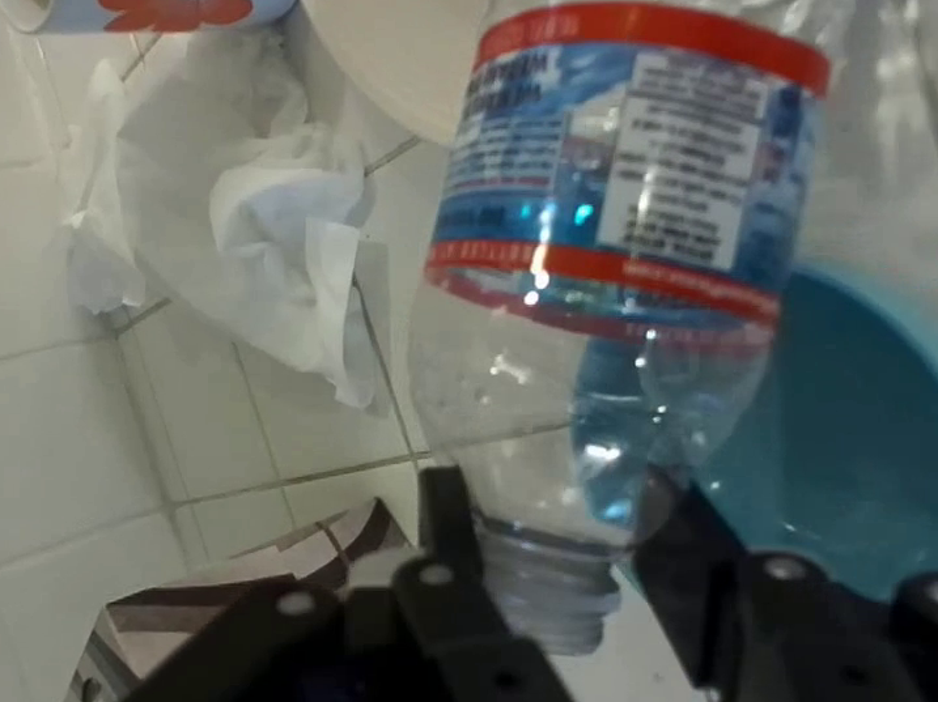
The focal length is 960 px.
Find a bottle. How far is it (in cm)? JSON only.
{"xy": [622, 203], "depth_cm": 13.6}
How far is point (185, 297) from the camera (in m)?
0.40
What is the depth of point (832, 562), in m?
0.25
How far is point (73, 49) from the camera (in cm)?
52.1
